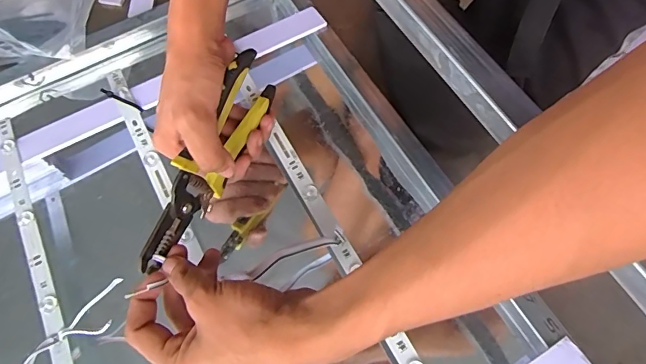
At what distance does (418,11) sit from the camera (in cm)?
26.4

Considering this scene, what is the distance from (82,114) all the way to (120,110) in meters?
0.04

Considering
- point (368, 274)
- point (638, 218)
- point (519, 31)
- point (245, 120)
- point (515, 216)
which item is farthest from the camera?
point (519, 31)

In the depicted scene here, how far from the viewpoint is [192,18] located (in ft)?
0.98

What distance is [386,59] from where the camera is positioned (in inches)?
17.42

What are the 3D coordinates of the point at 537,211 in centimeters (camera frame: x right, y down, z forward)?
(8.1, 1.1, 16.5)

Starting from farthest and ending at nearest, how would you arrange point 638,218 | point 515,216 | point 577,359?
point 577,359
point 515,216
point 638,218

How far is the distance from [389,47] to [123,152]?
0.29 metres

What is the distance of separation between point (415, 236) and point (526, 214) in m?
0.05

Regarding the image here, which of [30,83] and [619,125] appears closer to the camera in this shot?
[619,125]

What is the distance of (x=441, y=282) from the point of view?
192 mm

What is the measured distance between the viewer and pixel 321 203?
0.36 meters

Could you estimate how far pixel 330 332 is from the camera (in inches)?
8.72

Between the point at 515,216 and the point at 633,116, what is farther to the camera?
the point at 515,216

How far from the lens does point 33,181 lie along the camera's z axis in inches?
15.67

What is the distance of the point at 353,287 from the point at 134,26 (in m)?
0.38

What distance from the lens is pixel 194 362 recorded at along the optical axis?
0.26 m

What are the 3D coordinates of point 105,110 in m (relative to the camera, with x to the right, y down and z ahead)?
(-0.199, -0.066, 0.401)

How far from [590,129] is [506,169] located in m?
0.04

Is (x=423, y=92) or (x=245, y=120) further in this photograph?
(x=423, y=92)

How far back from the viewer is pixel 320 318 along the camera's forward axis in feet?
0.75

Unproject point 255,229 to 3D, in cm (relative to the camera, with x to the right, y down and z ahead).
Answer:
(-6.6, 4.7, 43.1)

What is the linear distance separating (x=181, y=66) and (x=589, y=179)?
252mm
